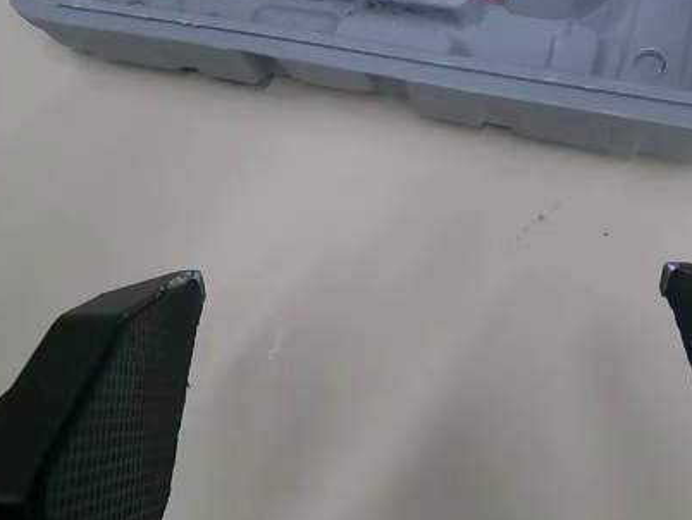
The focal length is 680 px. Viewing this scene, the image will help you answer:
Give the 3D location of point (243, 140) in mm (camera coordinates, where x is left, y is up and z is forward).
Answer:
(27, 32, 178)

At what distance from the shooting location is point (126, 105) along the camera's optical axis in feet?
0.632

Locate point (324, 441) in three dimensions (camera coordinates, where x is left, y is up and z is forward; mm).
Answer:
(4, -38, 147)

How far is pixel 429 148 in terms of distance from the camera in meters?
0.166

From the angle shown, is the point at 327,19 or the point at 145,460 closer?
the point at 145,460

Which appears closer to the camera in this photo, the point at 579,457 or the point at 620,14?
the point at 579,457

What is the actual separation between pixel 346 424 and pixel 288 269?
0.038m

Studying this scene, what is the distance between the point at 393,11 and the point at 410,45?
0.012 meters

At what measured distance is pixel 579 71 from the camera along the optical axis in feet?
0.510

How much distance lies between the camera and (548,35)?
0.161 meters

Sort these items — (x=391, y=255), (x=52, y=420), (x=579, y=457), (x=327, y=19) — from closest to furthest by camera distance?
(x=52, y=420)
(x=579, y=457)
(x=391, y=255)
(x=327, y=19)

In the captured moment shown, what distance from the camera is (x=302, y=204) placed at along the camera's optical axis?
0.166 meters

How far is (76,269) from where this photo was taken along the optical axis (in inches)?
6.74

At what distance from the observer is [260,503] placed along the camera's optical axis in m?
0.145

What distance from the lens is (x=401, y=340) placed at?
150 mm

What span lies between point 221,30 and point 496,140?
0.075 meters

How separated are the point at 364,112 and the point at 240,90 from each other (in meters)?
0.037

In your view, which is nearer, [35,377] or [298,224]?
[35,377]

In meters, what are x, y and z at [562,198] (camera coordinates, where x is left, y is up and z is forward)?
(-0.050, 0.014, 0.153)

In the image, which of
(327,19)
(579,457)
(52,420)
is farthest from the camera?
(327,19)

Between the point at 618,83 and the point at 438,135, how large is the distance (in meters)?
0.044

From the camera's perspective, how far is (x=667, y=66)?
156mm

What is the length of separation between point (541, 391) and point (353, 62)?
0.086 metres
